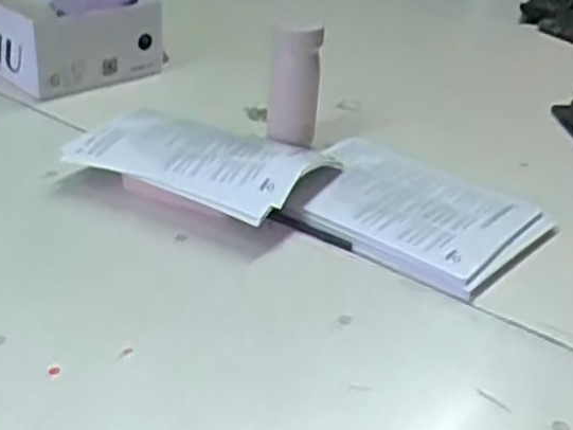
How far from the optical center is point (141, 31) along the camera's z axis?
1.239 m

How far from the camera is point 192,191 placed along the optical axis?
2.957 ft

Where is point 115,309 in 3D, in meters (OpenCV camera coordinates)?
(-0.163, 0.090, 0.763)

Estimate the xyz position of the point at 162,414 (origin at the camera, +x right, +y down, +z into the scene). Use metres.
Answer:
(-0.101, 0.163, 0.653)

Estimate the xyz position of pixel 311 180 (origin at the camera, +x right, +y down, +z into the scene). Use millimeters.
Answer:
(30, -41, 947)

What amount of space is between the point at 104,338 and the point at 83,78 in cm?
58.7

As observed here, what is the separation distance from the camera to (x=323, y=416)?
25.60 inches

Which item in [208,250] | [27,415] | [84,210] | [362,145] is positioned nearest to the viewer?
[27,415]

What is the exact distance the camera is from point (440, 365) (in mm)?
725

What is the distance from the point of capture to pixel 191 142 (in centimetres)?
94.8

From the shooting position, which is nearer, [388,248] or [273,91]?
[388,248]

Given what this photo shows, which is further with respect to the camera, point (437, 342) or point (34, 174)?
point (34, 174)

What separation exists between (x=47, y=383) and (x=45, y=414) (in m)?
0.038

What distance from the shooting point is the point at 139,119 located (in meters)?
1.008

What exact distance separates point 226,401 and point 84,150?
0.426 metres

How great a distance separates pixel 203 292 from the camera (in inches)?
30.52

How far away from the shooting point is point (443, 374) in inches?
28.25

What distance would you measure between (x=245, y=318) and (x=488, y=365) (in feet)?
0.752

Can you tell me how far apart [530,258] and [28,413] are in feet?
1.954

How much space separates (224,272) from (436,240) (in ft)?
0.810

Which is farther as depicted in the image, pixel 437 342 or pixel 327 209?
pixel 327 209

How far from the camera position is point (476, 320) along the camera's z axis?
78.3 centimetres

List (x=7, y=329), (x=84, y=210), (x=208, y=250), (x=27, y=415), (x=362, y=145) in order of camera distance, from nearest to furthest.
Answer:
(x=27, y=415) → (x=7, y=329) → (x=208, y=250) → (x=84, y=210) → (x=362, y=145)
